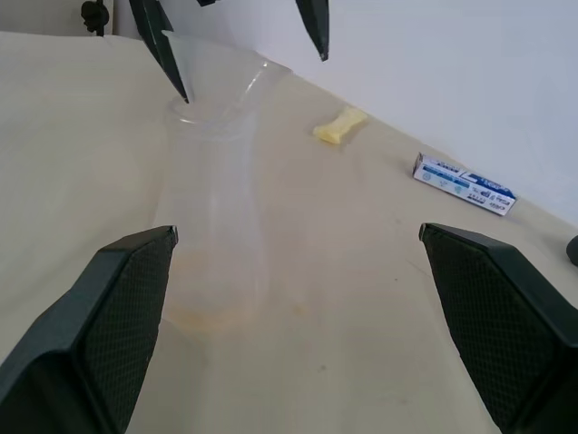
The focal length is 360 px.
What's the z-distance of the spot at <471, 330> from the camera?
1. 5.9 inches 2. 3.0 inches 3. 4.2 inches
2

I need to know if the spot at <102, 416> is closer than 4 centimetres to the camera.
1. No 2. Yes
1

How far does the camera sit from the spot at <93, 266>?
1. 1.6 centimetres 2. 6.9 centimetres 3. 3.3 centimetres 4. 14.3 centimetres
2

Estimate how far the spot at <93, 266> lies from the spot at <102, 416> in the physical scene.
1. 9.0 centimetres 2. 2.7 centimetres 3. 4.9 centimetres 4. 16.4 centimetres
2

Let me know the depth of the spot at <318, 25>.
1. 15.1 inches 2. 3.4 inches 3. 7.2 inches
3

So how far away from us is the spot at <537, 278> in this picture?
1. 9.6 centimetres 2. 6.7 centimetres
2

